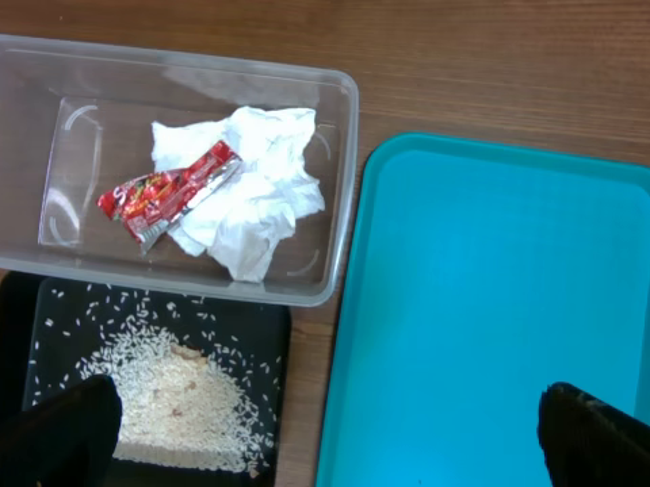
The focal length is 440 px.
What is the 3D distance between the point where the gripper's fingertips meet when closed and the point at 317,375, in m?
0.34

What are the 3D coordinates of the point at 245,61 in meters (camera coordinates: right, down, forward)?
(-0.062, -0.143, 0.346)

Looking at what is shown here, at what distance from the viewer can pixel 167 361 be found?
427 mm

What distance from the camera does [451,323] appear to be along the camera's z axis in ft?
1.38

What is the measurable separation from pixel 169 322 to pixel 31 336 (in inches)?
5.45

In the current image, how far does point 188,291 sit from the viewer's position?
0.35m

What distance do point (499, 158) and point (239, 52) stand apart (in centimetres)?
28.3

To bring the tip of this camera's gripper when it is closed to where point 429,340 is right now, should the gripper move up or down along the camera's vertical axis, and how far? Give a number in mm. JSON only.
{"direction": "down", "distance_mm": 59}

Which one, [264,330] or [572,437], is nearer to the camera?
[572,437]

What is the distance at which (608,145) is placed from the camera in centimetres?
42.8

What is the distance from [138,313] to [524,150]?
406mm

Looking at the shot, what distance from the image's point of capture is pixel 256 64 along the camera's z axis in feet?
1.13

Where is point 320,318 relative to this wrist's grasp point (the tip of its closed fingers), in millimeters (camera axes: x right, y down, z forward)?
(-5, 39, 333)

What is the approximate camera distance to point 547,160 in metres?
0.42

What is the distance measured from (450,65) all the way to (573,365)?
318 mm

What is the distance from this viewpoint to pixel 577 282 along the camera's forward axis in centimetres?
41.8

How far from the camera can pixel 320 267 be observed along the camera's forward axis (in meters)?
0.43

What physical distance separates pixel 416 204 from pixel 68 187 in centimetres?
34.9

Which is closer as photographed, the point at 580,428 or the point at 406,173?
the point at 580,428

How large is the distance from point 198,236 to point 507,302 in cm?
30.2

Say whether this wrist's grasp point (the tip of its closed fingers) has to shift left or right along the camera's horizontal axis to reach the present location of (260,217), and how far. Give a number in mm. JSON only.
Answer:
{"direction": "left", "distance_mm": 61}

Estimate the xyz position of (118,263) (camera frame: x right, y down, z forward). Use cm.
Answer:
(-20.5, 2.0, 43.8)

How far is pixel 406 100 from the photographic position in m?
0.44

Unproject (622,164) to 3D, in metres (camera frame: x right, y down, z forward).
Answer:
(0.284, -0.076, 0.413)

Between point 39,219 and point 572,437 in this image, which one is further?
point 39,219
